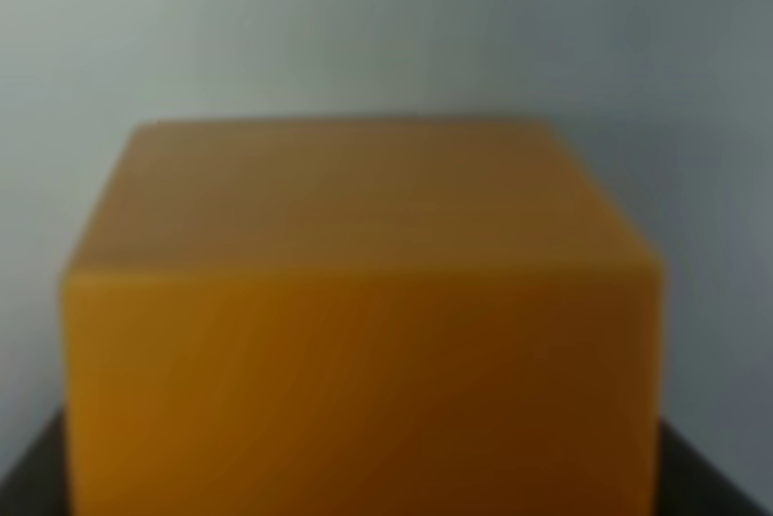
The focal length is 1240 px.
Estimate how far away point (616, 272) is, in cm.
9.2
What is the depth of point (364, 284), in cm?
9.2
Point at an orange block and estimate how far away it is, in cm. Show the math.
Pixel: (362, 343)
Opposite edges: (70, 372), (657, 372)
Span in pixels = 657 - 70 = 587 px
True span ≈ 4.4 cm
Distance = focal length × true span / span in pixels = 1240 × 4.4 / 587 = 9.3 cm
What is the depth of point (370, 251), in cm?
9.4
